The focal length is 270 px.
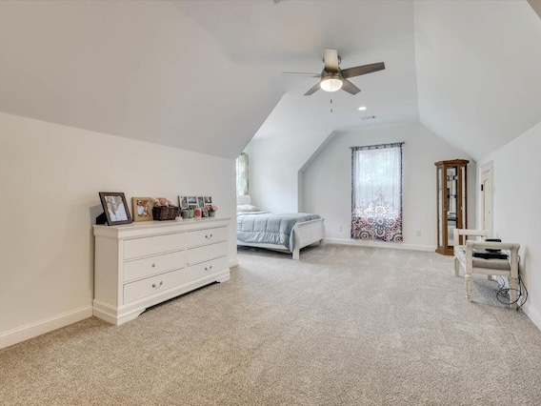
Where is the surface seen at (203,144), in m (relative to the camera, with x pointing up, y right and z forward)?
(0.80, -0.91, 3.68)

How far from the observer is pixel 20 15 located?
170 cm

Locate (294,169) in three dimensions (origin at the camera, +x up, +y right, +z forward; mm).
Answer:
(832, 615, 6505)

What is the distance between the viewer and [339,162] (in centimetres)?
628

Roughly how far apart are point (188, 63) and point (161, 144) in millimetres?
1037

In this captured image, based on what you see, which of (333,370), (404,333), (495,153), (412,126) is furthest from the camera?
(412,126)

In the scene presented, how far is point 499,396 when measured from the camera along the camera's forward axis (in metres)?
1.38

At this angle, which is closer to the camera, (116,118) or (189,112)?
(116,118)

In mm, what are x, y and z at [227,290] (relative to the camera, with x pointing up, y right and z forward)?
(-1035, -505, 3187)

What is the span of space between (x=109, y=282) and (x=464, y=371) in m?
2.80

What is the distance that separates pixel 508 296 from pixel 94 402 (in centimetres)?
368

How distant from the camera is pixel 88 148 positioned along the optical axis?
2.55m

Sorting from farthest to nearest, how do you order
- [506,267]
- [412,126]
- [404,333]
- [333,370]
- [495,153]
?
[412,126] → [495,153] → [506,267] → [404,333] → [333,370]

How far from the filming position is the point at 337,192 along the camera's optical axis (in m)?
6.30

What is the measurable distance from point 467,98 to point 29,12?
12.1 feet

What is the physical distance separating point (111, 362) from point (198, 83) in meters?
2.56

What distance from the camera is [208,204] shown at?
12.5ft

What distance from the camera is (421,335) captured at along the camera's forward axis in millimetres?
2032

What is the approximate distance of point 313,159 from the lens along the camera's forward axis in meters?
6.57

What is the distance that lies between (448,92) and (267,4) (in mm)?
2267

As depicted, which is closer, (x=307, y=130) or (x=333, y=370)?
(x=333, y=370)

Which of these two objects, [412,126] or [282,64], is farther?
[412,126]

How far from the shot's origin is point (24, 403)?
1.47 m
